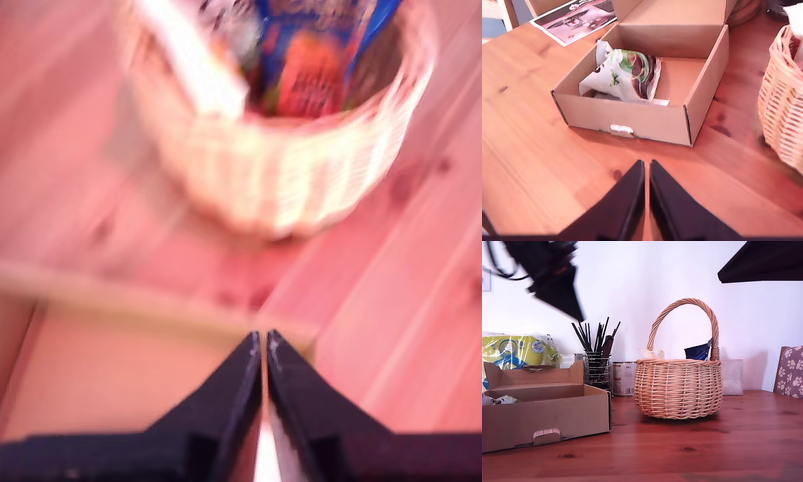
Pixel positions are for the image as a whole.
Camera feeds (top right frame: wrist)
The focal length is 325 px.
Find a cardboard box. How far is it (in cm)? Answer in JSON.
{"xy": [644, 118], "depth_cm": 38.8}
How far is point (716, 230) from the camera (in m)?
0.080
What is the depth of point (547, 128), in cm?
49.2
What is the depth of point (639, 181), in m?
0.109
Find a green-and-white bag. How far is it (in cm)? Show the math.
Location: (626, 75)
Endpoints: (596, 68), (657, 85)
Size in the image = √((657 − 596)² + (85 − 68)²) = 63 px
Actual size ≈ 9.1 cm
Depth = focal length × actual size / size in the image = 325 × 9.1 / 63 = 46.9 cm
